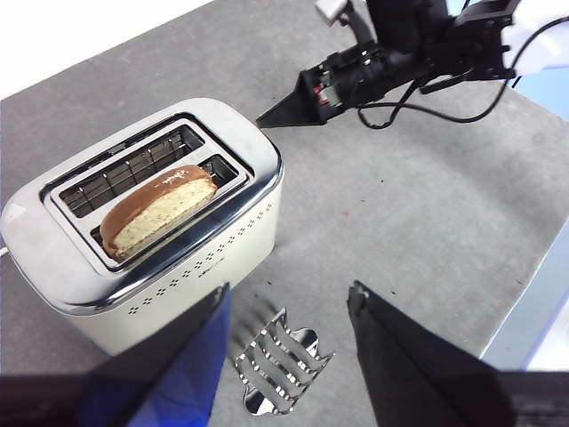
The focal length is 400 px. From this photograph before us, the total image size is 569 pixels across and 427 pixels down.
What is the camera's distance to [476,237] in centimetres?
59.8

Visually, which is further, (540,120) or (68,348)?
(540,120)

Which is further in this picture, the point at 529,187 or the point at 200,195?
the point at 529,187

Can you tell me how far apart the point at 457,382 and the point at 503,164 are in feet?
2.309

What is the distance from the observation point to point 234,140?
0.422m

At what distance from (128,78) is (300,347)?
0.538 metres

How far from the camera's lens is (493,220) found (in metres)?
0.618

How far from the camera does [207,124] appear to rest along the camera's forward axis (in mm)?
431

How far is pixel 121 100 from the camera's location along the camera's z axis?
0.674 meters

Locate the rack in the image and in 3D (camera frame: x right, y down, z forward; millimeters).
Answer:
(277,365), at (-16, 180, 480)

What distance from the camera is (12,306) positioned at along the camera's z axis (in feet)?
1.615

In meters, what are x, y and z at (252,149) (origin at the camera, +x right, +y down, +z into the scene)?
(-0.040, -0.067, 0.418)

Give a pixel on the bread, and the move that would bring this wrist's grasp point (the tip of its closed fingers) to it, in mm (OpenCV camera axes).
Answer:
(158, 209), offset (-108, -31, 196)

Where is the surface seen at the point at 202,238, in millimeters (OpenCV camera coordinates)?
(-79, 22, 359)

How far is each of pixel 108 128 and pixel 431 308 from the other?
55.0 cm

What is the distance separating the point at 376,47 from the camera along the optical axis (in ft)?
1.454

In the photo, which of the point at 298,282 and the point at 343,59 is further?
the point at 298,282

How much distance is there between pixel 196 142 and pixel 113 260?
0.156 meters

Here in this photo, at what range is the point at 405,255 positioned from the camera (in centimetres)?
57.4
